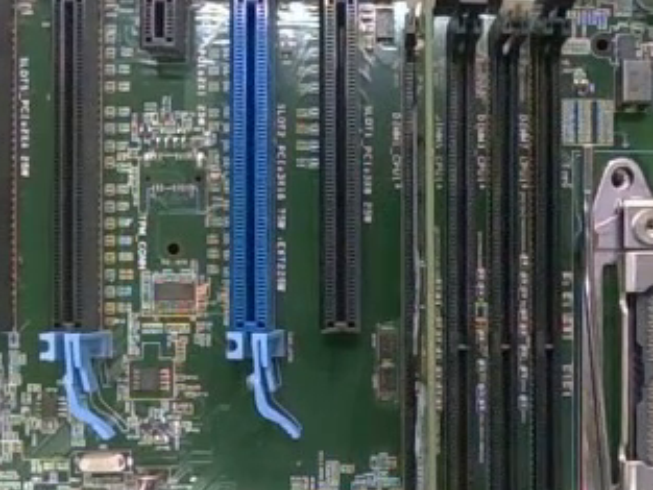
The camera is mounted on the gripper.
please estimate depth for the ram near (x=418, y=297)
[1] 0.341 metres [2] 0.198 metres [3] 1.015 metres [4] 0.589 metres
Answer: 2
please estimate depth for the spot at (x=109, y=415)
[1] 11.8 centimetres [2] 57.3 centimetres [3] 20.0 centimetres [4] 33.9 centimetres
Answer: 3
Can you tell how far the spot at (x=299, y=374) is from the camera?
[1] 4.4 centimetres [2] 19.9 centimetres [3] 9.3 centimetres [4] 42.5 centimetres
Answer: 2
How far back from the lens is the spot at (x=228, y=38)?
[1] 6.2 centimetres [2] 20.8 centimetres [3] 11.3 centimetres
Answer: 2
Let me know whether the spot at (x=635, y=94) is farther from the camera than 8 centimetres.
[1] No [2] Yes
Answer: 2
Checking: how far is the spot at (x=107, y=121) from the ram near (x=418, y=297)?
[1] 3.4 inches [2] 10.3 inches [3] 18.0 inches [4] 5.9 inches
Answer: 1
